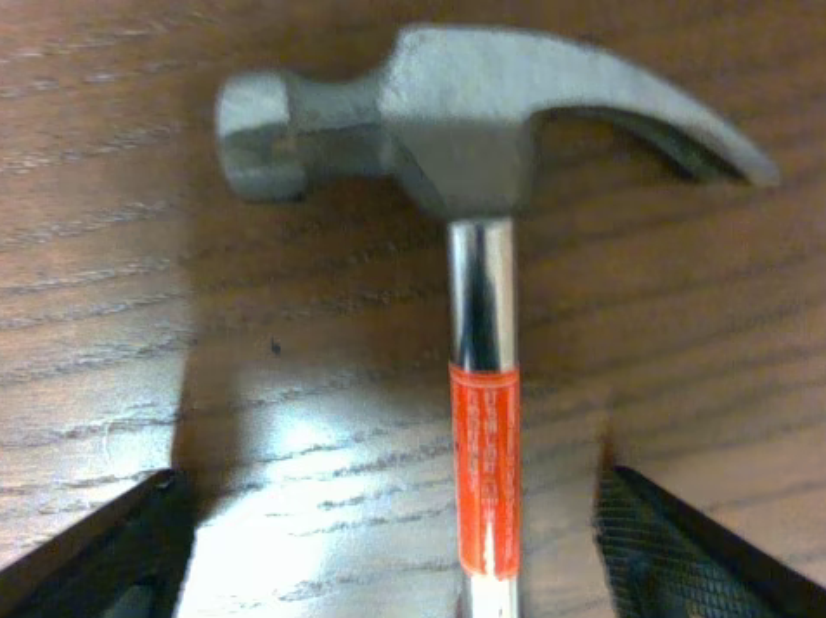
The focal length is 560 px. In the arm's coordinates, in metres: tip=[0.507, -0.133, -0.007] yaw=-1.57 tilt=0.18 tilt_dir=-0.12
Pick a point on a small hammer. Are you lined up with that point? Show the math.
Small hammer: at (428, 123)
Spot straight below the gripper: (384, 506)
Offset right in the image ≈ 0.005 m
Offset up in the image ≈ 0.062 m
Image right, in the arm's axes = (cos(yaw), sin(yaw)) = (cos(-1.57), sin(-1.57)) = (0.001, -1.000)
Image up, in the arm's axes = (-sin(yaw), cos(yaw)) = (1.000, 0.001)
Move = offset right × image right + offset up × image up = 0.005 × (0.001, -1.000) + 0.062 × (1.000, 0.001) = (0.062, -0.005) m
Target = tip + move = (0.507, -0.133) + (0.062, -0.005) = (0.569, -0.138) m
Distance to move = √(0.062² + (-0.005)²) = 0.062 m
Lined up (within 0.02 m)? 0.062 ≥ 0.02, so no
